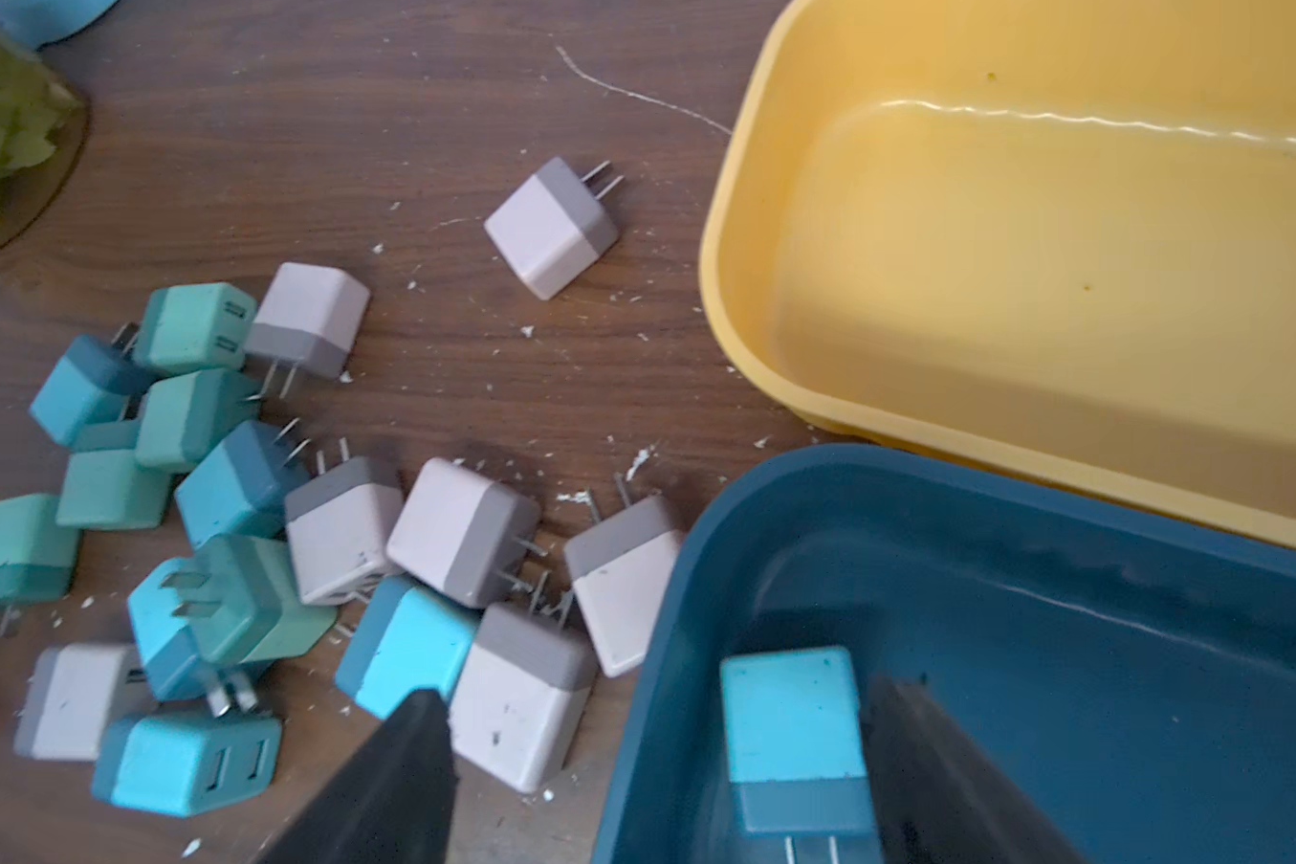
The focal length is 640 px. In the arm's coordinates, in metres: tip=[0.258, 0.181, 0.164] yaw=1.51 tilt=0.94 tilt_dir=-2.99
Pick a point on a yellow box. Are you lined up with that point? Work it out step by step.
Yellow box: at (735, 179)
Where the gripper would land if lowered vertically: (753, 710)
Error right in the image ≈ 0.011 m, ignoring height (the point only appears left of the landing spot because of the viewpoint)
Error up in the image ≈ 0.155 m
Image right, in the arm's axes = (cos(yaw), sin(yaw)) = (cos(1.51), sin(1.51)) = (0.061, 0.998)
Image up, in the arm's axes = (-sin(yaw), cos(yaw)) = (-0.998, 0.061)
Move = error right · image right + error up · image up = 0.011 · (0.061, 0.998) + 0.155 · (-0.998, 0.061) = (-0.154, 0.020) m
Goal = tip + move = (0.258, 0.181) + (-0.154, 0.020) = (0.104, 0.201) m
Distance to move = √((-0.154)² + 0.020²) = 0.155 m
Lined up (within 0.02 m)? 0.155 ≥ 0.02, so no
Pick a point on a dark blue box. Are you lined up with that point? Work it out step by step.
Dark blue box: at (984, 517)
Where the gripper would land if lowered vertically: (753, 710)
Error right in the image ≈ 0.070 m
Error up in the image ≈ 0.046 m
Image right, in the arm's axes = (cos(yaw), sin(yaw)) = (cos(1.51), sin(1.51)) = (0.061, 0.998)
Image up, in the arm's axes = (-sin(yaw), cos(yaw)) = (-0.998, 0.061)
Move = error right · image right + error up · image up = 0.070 · (0.061, 0.998) + 0.046 · (-0.998, 0.061) = (-0.042, 0.073) m
Goal = tip + move = (0.258, 0.181) + (-0.042, 0.073) = (0.216, 0.254) m
Distance to move = √((-0.042)² + 0.073²) = 0.084 m
Lined up (within 0.02 m)? 0.084 ≥ 0.02, so no
